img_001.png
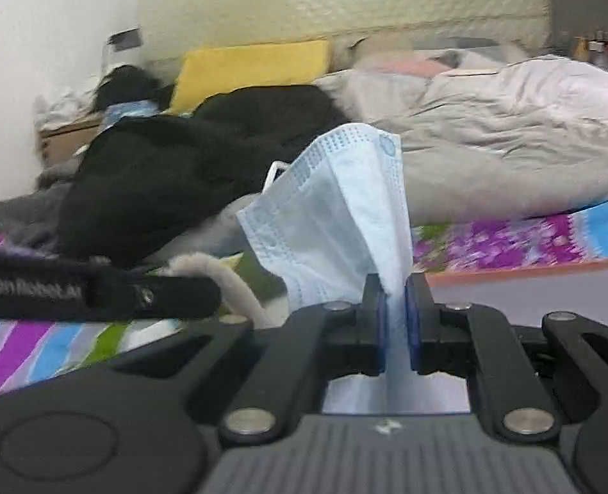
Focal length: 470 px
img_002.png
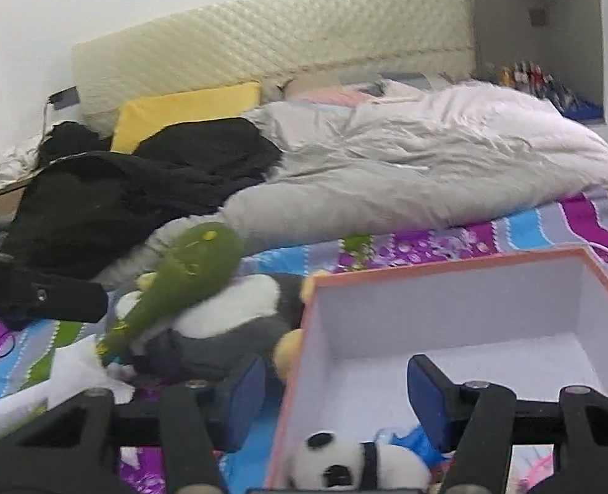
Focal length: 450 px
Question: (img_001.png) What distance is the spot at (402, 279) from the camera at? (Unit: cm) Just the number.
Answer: 13.2

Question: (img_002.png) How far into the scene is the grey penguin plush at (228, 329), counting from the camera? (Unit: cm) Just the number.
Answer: 48.1

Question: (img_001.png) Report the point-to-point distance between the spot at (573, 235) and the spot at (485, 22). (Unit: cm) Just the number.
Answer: 144.8

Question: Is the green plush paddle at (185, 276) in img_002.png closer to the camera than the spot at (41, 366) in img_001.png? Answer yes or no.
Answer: yes

